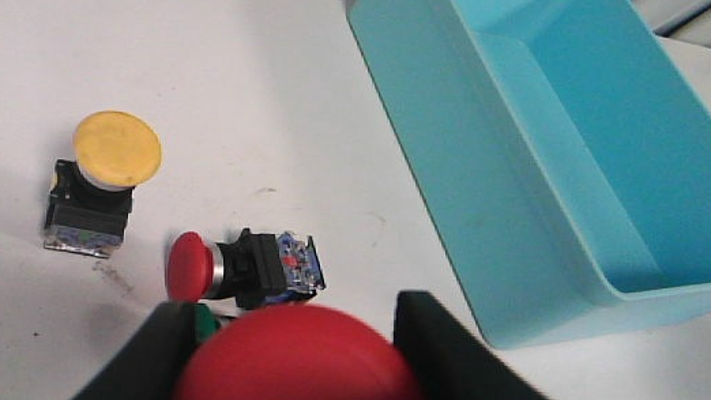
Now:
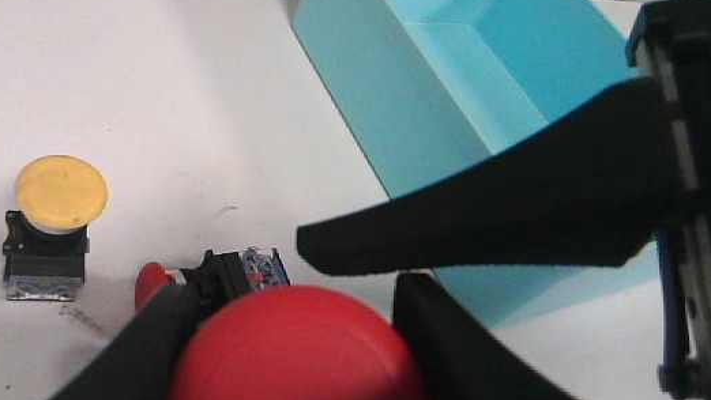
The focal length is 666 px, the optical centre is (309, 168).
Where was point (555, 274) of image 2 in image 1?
[587, 303]
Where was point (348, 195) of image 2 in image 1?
[384, 193]
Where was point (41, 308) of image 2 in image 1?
[76, 260]
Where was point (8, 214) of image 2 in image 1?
[59, 163]
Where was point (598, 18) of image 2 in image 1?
[657, 53]
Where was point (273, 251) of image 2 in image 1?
[308, 238]
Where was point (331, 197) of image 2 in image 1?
[368, 194]
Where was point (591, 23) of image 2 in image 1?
[649, 58]
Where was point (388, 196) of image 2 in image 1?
[424, 200]
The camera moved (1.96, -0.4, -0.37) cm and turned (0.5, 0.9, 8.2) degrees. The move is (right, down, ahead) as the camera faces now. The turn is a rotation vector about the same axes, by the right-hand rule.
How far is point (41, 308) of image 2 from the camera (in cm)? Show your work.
Same point in image 1: (76, 260)
Lens distortion: small
Without the rotation = (76, 260) rotated by (-0.5, -0.9, -8.2) degrees = (80, 300)
Parallax in x = 80 - 41 = 39 px
Pixels from centre = 80 - 309 = -229 px
Depth = (focal length · move right - pixels from centre · move ahead) / parallax = (666 · 1.96 - (-229) · (-0.37)) / 39 = (1305.36 - 84.73) / 39 = 1220.63 / 39 = 31.3 cm
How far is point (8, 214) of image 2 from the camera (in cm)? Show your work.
Same point in image 1: (59, 163)
Lens distortion: small
Without the rotation = (59, 163) rotated by (-0.5, -0.9, -8.2) degrees = (49, 205)
Parallax in x = 49 - 8 = 41 px
Pixels from centre = 49 - 309 = -260 px
Depth = (focal length · move right - pixels from centre · move ahead) / parallax = (666 · 1.96 - (-260) · (-0.37)) / 41 = (1305.36 - 96.2) / 41 = 1209.16 / 41 = 29.5 cm
